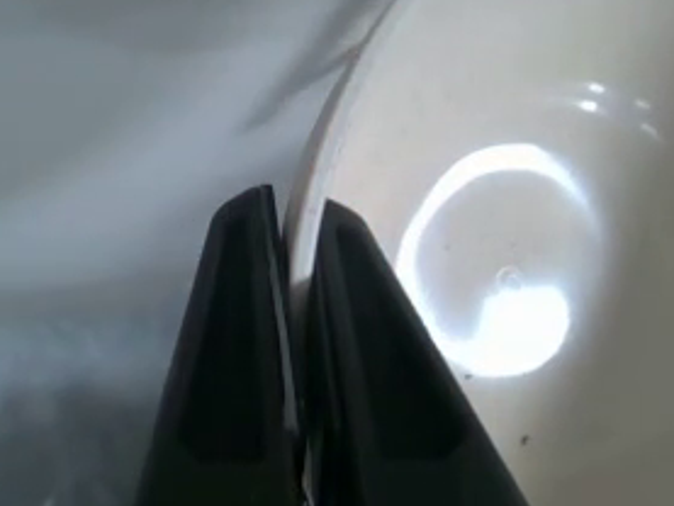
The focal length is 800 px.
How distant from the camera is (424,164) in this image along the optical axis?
0.162 m

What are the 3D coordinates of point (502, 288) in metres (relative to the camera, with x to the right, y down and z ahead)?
(0.036, 0.008, 0.180)

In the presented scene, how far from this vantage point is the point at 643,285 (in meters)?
0.188

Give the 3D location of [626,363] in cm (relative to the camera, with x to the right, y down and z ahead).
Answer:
(6.4, 2.5, 18.8)

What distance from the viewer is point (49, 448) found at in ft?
2.481

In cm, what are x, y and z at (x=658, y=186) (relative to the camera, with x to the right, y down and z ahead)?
(7.0, -1.5, 18.4)

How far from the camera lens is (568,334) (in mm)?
186

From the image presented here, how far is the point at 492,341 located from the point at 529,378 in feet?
0.042

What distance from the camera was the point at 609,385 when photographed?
18.7cm

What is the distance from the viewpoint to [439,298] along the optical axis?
17.4cm

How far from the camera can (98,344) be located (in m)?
0.802

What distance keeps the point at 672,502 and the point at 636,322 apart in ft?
0.128

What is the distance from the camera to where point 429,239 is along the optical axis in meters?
0.171

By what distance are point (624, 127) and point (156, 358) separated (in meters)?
0.712

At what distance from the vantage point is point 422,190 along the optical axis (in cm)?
16.6

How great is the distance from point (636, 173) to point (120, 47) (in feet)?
0.560

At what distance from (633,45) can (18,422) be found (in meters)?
0.720
